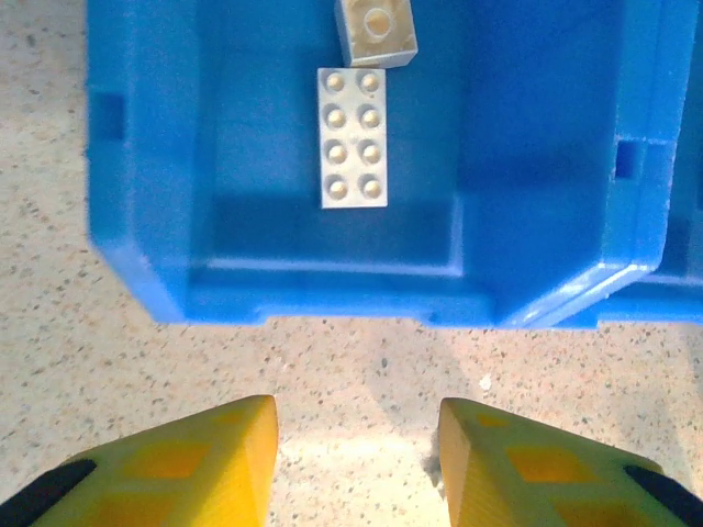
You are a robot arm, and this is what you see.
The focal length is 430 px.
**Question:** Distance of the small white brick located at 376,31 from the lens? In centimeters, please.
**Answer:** approx. 19.4 centimeters

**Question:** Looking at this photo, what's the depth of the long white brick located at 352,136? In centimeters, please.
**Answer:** approx. 19.9 centimeters

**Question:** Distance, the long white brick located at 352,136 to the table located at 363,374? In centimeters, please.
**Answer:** approx. 12.8 centimeters

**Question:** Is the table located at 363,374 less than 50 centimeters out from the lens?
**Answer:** yes

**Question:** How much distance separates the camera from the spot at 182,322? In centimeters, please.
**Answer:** approx. 16.4 centimeters

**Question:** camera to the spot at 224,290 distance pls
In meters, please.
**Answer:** approx. 0.168 meters

